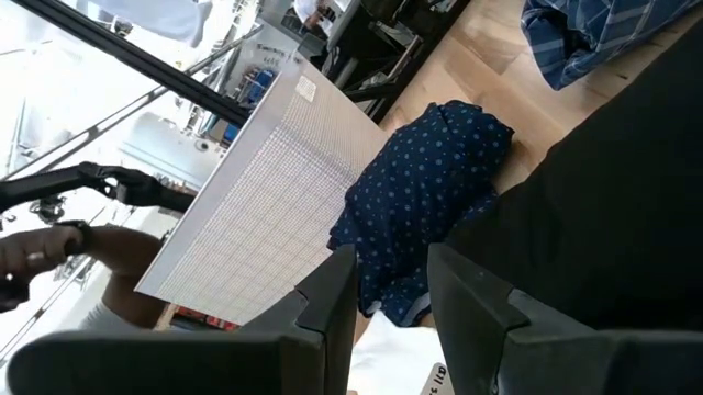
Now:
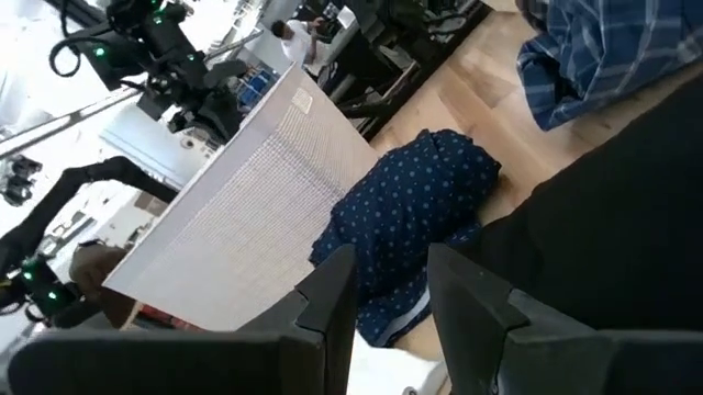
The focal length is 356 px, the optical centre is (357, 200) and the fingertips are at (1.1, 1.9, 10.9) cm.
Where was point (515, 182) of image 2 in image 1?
[530, 146]
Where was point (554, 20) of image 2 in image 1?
out of view
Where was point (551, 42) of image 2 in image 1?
out of view
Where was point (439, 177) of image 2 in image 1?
[450, 150]
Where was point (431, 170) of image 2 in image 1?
[441, 144]
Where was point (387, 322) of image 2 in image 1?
[410, 301]
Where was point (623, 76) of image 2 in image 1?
[637, 20]
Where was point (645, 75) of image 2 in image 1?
[661, 15]
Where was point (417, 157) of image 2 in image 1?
[426, 132]
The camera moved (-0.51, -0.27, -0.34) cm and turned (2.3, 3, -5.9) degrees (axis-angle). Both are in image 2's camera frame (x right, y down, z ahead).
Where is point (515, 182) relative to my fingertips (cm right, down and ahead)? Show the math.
In image 1: (530, 146)
Lens distortion: small
Corrected for the turn = (530, 146) rotated by (-2.3, -3, 5.9) degrees = (511, 178)
Shift in x = 511 - 515 = -4 px, too small to triangulate
Estimated depth: about 32.0 cm
Right of the camera = (x - centre x) * depth / focal length = (515 - 357) * 32.0 / 356 = 14.2 cm
Down from the camera = (y - centre y) * depth / focal length = (182 - 200) * 32.0 / 356 = -1.6 cm
Offset = (right, down, depth) - fingertips = (14.2, -1.6, 32.0) - (1.1, 1.9, 10.9) = (13.1, -3.5, 21.1) cm
Would the fingertips close on that exact spot? no
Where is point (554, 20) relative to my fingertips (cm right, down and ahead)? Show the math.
In image 1: out of view, so can't triangulate
Estimated depth: about 26.6 cm
Right of the camera: about 14.9 cm
Down from the camera: about -13.6 cm
Offset = (right, down, depth) - fingertips = (14.9, -13.6, 26.6) - (1.1, 1.9, 10.9) = (13.8, -15.5, 15.7) cm
Would the fingertips close on that exact spot? no
